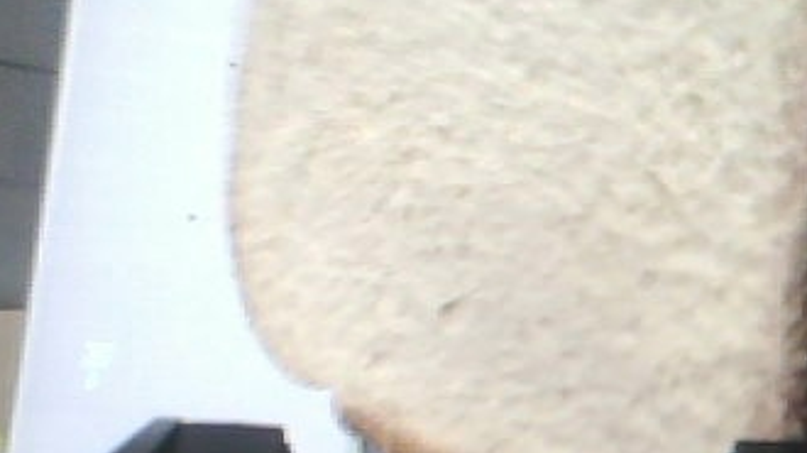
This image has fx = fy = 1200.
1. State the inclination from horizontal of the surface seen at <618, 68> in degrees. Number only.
5
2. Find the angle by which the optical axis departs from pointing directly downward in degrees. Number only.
56
